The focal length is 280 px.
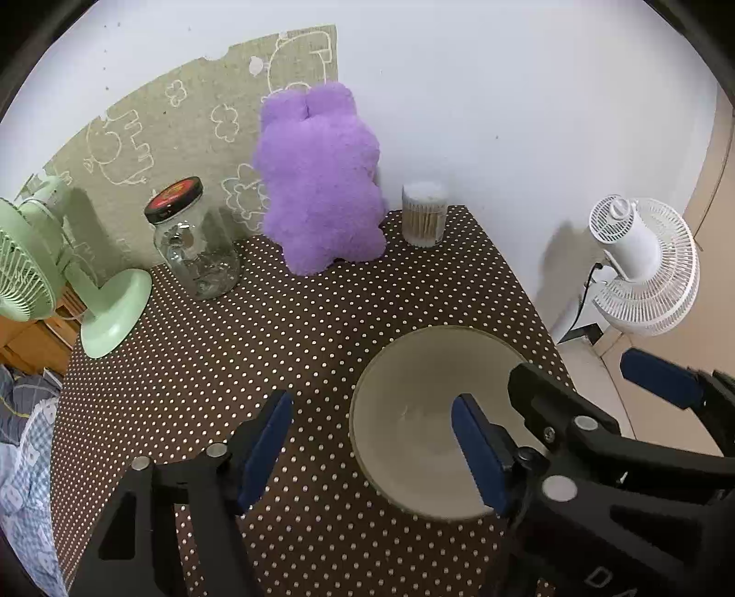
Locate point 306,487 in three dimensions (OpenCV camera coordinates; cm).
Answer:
(-5.1, 13.2, 19.0)

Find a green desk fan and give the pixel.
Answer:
[55,271]

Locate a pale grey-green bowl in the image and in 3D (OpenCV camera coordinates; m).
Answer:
[432, 413], at (0.048, 0.073, 0.205)

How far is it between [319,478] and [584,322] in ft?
3.926

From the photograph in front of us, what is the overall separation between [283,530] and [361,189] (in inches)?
12.53

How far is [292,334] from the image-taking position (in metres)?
0.275

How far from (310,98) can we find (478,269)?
0.281 metres

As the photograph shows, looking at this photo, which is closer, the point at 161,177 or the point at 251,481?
the point at 251,481

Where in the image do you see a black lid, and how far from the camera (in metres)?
(174,200), 0.206 metres

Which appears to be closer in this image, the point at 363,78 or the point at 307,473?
the point at 307,473

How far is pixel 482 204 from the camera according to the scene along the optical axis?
424 millimetres

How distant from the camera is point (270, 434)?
8.8 cm

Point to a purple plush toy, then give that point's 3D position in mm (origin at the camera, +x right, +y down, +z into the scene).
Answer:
(322, 184), at (-47, -132, 251)

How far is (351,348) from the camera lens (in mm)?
262

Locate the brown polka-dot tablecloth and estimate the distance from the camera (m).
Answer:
(285, 340), 0.271 m

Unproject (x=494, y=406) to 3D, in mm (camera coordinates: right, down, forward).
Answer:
(88, 62, 182)

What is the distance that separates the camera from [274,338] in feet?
0.896

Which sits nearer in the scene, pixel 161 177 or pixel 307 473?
pixel 307 473

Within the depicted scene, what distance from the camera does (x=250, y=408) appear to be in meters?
0.229

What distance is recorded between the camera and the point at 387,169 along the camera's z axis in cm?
35.3

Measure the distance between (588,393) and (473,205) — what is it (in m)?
0.996

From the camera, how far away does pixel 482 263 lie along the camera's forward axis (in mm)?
322

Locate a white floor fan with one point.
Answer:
(643, 267)
